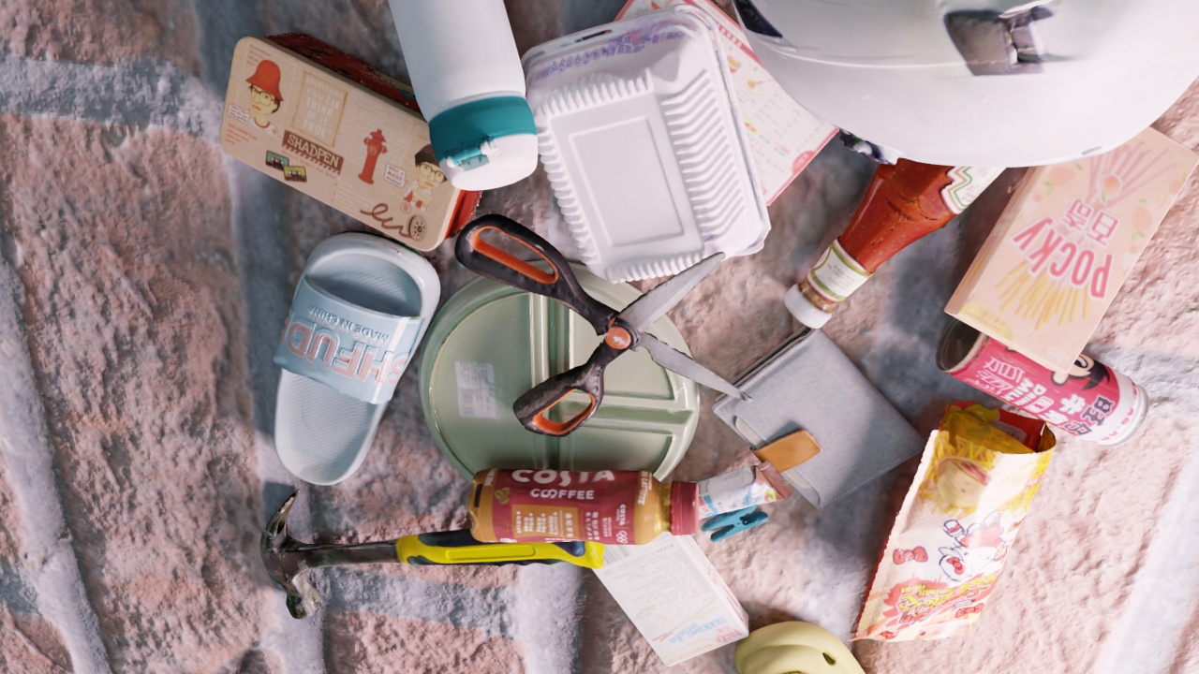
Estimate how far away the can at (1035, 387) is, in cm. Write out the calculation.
Opposite edges: (944, 331), (1141, 425)
True size ≈ 15.3 cm
Apparent size = √((1141 - 944)² + (425 - 331)²) = 218 px
Focal length ≈ 860 px
Depth = focal length × true size / apparent size = 860 × 15.3 / 218 = 60.4 cm
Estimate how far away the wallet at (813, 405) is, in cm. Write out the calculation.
Opposite edges: (759, 359), (872, 480)
True size ≈ 12.6 cm
Apparent size = √((872 - 759)² + (480 - 359)²) = 166 px
Depth = focal length × true size / apparent size = 860 × 12.6 / 166 = 65.3 cm
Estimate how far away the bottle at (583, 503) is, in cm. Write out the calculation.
Opposite edges: (467, 506), (698, 508)
True size ≈ 18.0 cm
Apparent size = √((698 - 467)² + (508 - 506)²) = 231 px
Depth = focal length × true size / apparent size = 860 × 18.0 / 231 = 67.0 cm
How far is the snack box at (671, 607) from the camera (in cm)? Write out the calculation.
Opposite edges: (630, 545), (707, 652)
True size ≈ 11.5 cm
Apparent size = √((707 - 630)² + (652 - 545)²) = 132 px
Depth = focal length × true size / apparent size = 860 × 11.5 / 132 = 74.9 cm
